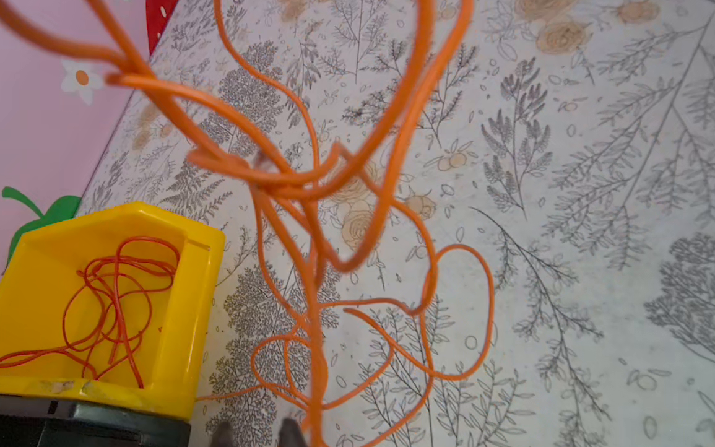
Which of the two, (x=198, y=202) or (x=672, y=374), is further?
(x=198, y=202)

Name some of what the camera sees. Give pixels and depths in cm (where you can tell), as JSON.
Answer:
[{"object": "yellow bin", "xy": [188, 327], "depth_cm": 25.4}, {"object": "orange cable", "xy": [287, 189]}]

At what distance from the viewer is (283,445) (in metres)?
0.085

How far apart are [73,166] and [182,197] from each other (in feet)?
0.701

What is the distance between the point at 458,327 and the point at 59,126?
0.489m

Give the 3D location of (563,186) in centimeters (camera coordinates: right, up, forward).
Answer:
(10.9, 2.0, 26.3)

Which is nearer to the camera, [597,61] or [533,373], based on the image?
[533,373]

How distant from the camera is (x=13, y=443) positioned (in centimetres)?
27.2

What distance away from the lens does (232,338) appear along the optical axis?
28.3 centimetres

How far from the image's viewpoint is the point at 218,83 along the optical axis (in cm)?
43.7

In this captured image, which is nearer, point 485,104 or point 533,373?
point 533,373

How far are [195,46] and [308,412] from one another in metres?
0.445

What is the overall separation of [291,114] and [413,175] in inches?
5.30

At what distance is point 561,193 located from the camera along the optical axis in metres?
0.261

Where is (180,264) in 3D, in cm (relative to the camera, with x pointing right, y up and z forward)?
(-12.3, -2.7, 27.0)

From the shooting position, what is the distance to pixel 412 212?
28.2 centimetres

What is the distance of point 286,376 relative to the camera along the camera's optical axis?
0.851ft

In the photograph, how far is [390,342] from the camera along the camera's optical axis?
0.249 metres
